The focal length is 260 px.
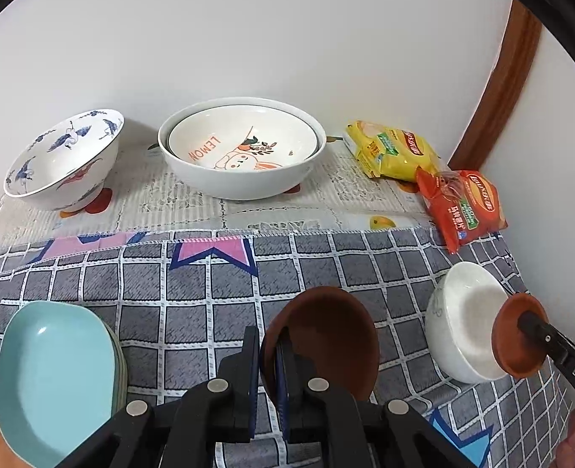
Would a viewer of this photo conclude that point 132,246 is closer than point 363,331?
No

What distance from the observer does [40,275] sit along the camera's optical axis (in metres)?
0.174

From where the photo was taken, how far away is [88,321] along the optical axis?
142 millimetres

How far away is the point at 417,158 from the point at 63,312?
0.488 meters

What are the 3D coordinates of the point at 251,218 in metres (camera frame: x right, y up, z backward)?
(-0.038, 0.016, -0.270)

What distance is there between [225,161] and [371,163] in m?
0.201

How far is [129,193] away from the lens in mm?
283

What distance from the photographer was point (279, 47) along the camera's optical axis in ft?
1.002

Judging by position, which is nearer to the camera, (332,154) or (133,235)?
(133,235)

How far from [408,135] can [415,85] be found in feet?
0.385

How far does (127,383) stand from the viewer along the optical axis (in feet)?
0.484

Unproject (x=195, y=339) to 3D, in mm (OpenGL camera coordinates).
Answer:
(-74, -84, -188)

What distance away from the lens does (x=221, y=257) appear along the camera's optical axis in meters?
0.237

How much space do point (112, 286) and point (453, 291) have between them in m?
0.331

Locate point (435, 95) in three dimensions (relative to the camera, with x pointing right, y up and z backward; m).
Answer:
(0.302, 0.287, -0.409)

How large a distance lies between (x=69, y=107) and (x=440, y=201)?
546 mm

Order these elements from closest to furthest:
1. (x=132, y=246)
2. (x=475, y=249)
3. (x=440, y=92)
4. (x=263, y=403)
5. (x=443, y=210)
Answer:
1. (x=263, y=403)
2. (x=132, y=246)
3. (x=443, y=210)
4. (x=475, y=249)
5. (x=440, y=92)

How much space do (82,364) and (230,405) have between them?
0.172 metres

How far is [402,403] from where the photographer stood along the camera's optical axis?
6.0cm

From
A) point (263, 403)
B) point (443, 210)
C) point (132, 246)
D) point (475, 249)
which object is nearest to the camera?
point (263, 403)

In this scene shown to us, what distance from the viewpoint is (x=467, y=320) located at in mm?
222

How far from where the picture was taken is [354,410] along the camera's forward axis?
0.059m

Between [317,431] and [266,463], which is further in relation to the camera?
[266,463]
